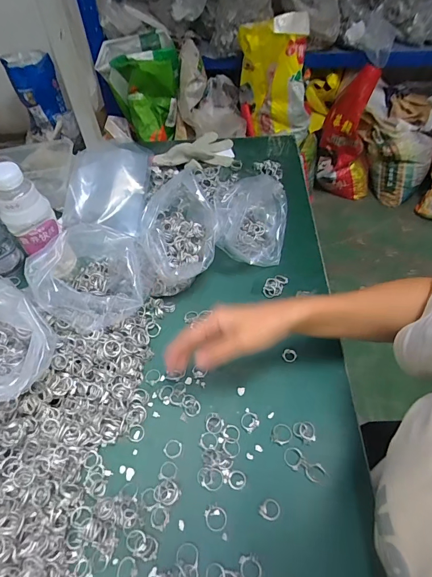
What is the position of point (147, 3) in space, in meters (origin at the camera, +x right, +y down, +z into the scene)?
(-0.334, -1.391, 1.755)

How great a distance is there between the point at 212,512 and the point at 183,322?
9.78 inches

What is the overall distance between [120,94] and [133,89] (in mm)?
76

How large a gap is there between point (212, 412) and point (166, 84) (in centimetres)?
147.8

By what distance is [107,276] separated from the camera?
56.9 centimetres

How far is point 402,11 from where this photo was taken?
1481mm

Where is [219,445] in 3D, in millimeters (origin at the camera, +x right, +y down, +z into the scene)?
(4, 188, 431)

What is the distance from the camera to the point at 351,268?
1435 millimetres

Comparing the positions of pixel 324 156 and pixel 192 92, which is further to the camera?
pixel 324 156

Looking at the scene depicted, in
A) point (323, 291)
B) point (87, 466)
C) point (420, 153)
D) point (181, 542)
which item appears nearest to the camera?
point (181, 542)

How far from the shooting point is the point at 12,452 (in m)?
0.406

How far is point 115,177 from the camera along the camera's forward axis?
27.50 inches

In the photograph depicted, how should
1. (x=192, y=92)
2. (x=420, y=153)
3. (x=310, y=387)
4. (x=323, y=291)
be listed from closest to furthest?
(x=310, y=387) → (x=323, y=291) → (x=192, y=92) → (x=420, y=153)

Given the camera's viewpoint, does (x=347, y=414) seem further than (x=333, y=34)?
No

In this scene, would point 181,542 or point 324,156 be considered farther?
point 324,156

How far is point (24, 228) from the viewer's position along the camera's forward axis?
0.517 metres

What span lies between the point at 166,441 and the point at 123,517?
0.088 m

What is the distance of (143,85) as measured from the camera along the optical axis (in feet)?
5.028

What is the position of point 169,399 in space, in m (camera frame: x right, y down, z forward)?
(-0.061, 0.145, 0.471)

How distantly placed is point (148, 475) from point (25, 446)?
14.4 cm

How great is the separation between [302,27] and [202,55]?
460 millimetres

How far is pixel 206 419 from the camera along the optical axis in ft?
1.475

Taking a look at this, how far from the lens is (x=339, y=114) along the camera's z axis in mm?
1554
